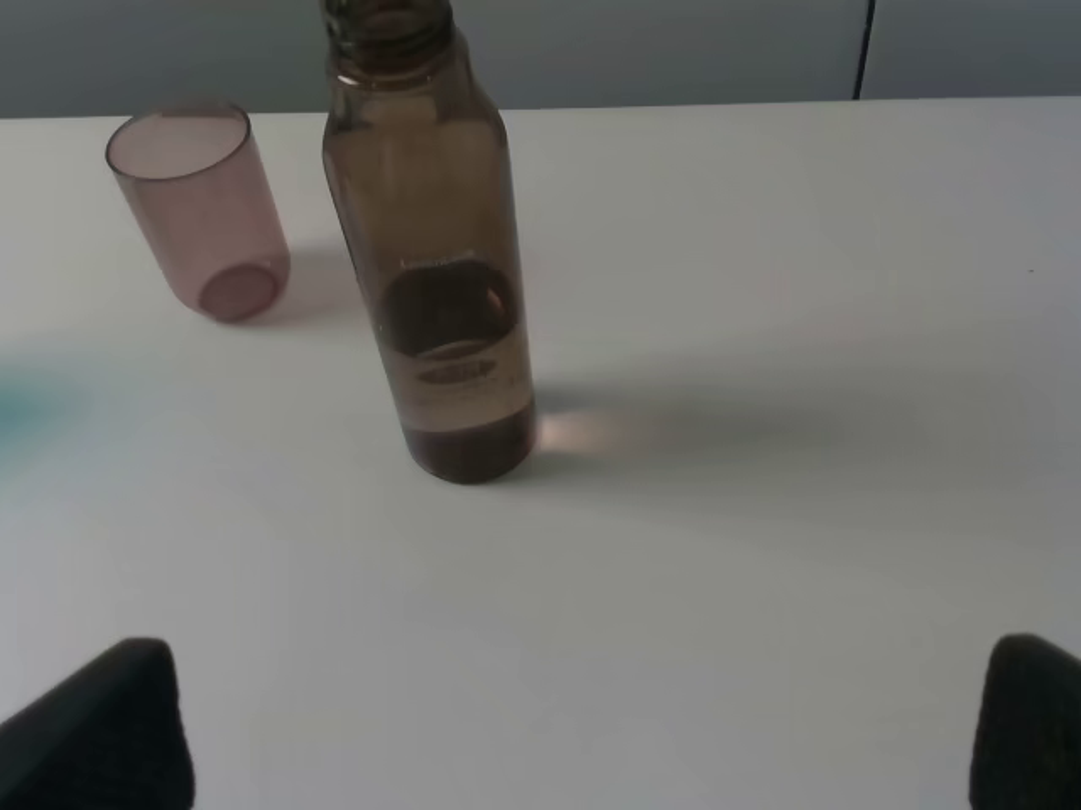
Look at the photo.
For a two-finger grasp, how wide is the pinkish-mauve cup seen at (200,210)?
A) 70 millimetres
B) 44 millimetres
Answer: A)
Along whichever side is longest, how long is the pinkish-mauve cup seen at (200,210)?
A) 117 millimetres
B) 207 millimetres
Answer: A)
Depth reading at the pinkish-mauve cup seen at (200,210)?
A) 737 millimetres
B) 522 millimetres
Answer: B)
